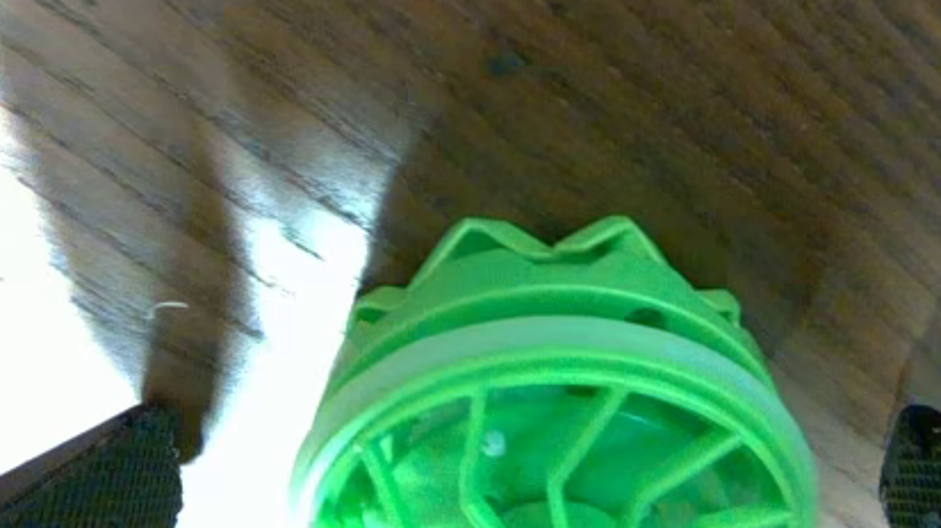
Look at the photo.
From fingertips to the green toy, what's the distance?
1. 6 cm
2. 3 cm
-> 2
